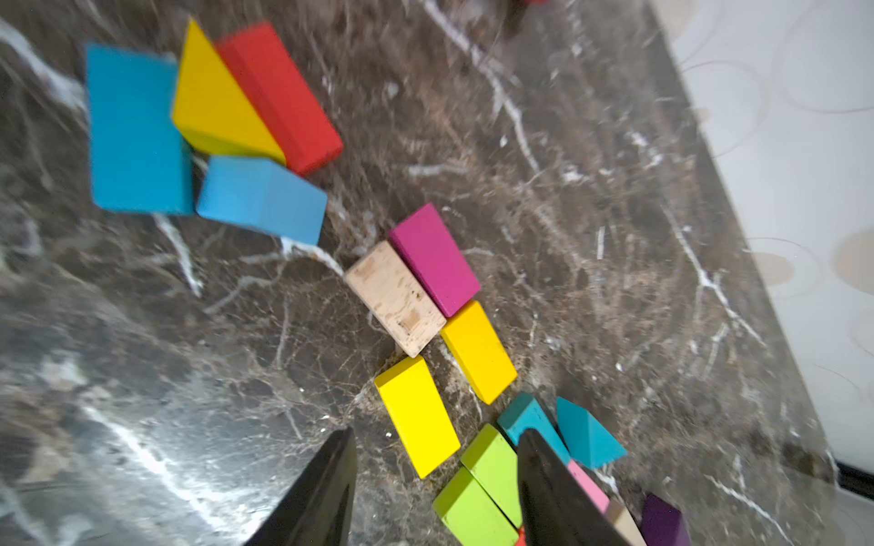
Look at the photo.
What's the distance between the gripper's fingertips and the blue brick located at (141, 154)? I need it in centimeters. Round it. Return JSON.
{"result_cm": 16}
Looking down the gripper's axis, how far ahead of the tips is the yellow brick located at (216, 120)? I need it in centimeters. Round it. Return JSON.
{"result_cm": 8}
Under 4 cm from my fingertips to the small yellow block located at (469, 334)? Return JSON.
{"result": false}
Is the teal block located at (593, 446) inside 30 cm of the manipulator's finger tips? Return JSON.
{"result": true}
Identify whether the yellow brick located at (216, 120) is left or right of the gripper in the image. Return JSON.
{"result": "left"}
